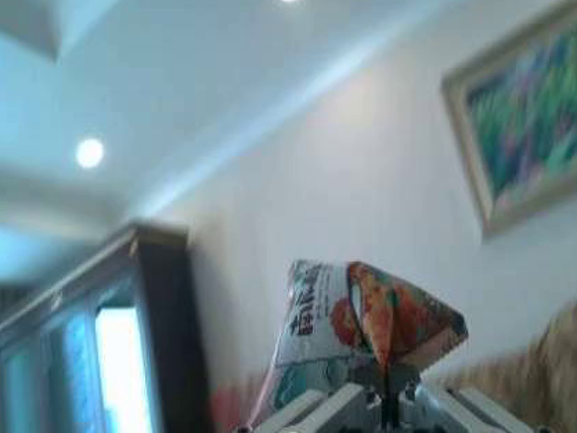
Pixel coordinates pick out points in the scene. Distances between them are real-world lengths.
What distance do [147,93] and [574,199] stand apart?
87.48 inches

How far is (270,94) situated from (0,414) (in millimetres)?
2447

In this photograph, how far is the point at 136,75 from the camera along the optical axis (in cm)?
249.3

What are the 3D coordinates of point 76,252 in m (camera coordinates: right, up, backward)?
(-1.489, -0.196, -3.442)

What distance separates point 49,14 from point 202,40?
681 millimetres

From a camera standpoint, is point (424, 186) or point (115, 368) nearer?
point (424, 186)

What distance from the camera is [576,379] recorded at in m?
1.508

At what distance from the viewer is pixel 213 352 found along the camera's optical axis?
2869 millimetres

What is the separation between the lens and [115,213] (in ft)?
11.459

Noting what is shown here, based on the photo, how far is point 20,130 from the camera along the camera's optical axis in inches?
103.88

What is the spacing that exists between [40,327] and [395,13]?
270.2cm

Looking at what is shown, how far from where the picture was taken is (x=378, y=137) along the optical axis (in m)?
2.401

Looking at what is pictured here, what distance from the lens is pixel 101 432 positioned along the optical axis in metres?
2.713

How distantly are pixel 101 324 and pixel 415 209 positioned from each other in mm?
1929

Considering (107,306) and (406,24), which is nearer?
(406,24)

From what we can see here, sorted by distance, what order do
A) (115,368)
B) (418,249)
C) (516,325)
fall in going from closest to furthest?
(516,325) → (418,249) → (115,368)

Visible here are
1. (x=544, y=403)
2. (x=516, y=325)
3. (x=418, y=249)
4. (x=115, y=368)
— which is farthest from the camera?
(x=115, y=368)

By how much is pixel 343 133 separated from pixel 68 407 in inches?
81.62

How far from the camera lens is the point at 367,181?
2.408 meters

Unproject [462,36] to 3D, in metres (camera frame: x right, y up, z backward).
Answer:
(0.886, 0.688, -2.198)

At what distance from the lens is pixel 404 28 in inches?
94.15

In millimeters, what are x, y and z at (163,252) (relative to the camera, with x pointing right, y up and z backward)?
(-750, -168, -2891)
